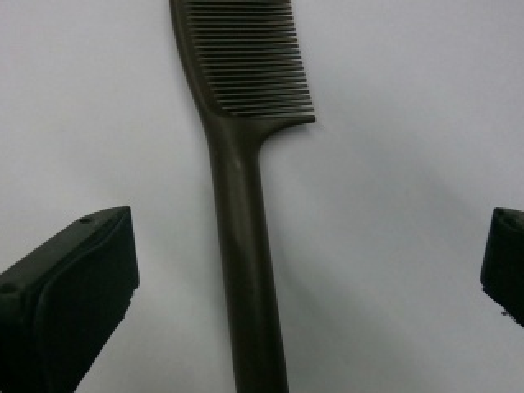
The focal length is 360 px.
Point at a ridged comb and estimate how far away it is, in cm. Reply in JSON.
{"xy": [242, 32], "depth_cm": 15.1}
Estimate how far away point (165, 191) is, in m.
0.141
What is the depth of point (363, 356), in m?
0.144
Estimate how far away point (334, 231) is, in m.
0.148
